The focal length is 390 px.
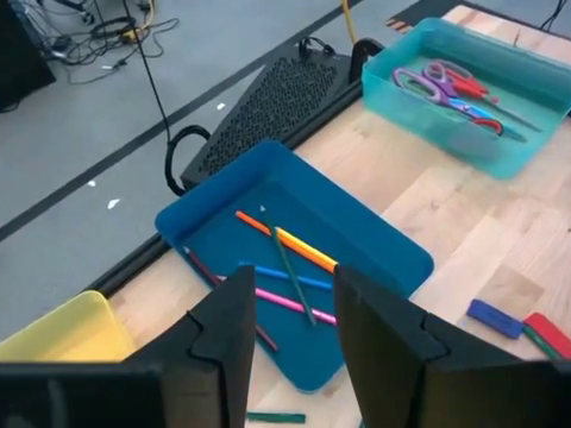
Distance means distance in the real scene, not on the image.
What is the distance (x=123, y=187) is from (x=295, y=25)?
1506 mm

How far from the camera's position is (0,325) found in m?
1.287

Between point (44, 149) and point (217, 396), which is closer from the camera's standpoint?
point (217, 396)

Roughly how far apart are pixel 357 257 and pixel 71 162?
1710mm

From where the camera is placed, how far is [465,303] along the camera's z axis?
43.1 cm

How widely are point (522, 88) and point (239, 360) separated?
681 millimetres

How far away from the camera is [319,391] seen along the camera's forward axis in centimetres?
38.1

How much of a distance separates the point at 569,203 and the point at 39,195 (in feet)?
6.030

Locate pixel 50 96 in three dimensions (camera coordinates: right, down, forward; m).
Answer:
(-1.305, -0.651, 2.042)

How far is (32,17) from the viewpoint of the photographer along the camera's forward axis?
2.396 meters

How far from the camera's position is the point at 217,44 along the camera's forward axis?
7.595ft

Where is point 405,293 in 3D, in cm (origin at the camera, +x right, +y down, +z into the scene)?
(12.9, 8.6, 42.7)

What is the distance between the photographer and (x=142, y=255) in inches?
18.05

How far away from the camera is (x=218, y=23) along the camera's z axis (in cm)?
245.5

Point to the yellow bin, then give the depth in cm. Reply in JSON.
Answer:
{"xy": [67, 333], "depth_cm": 38.7}

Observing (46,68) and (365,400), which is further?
(46,68)

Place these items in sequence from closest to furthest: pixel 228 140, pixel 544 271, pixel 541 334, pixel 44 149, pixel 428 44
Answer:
pixel 541 334, pixel 544 271, pixel 428 44, pixel 228 140, pixel 44 149

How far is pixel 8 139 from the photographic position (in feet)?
6.081
